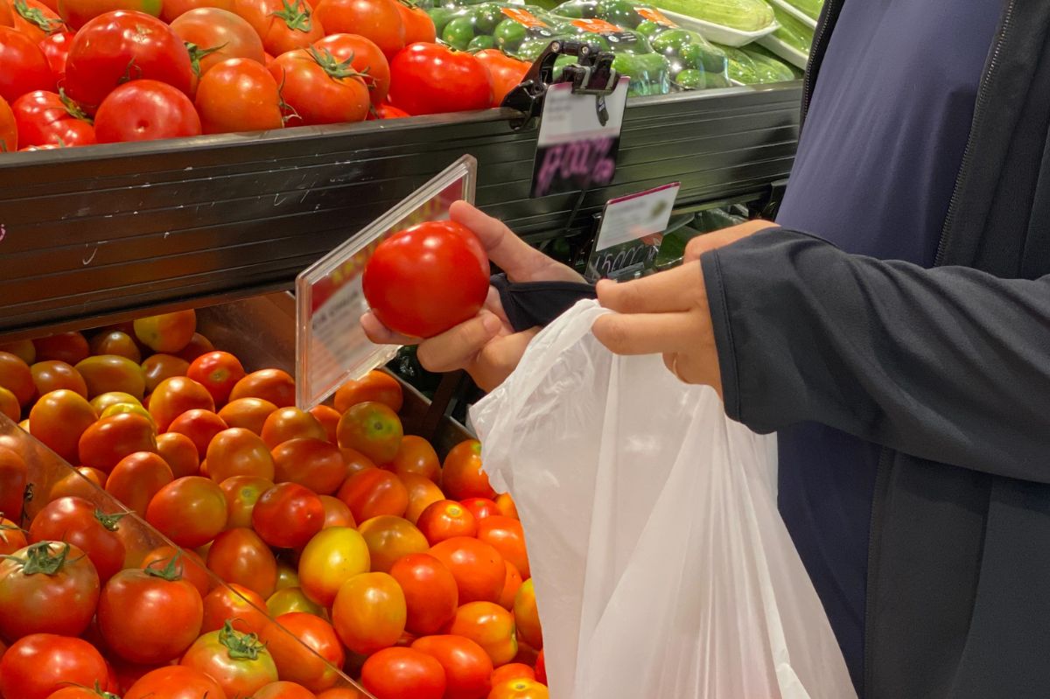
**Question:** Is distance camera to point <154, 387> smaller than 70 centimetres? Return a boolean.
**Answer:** false

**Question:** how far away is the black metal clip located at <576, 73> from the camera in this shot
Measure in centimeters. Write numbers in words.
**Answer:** one hundred three centimetres

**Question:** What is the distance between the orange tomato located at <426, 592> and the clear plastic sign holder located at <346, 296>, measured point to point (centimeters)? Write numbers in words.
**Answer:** twenty-five centimetres

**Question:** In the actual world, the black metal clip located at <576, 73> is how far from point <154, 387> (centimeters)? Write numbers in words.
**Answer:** forty-four centimetres

